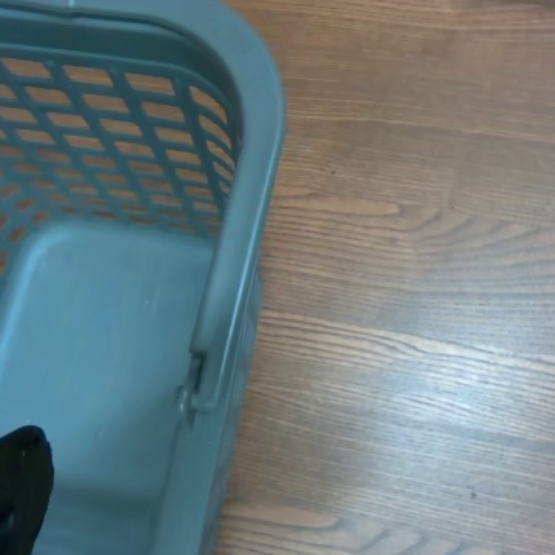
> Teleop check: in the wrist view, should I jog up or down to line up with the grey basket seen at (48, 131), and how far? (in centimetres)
1.8 centimetres up
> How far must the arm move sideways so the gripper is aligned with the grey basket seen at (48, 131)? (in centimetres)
16.5 centimetres to the left
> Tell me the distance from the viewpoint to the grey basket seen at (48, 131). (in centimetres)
about 31.4 centimetres
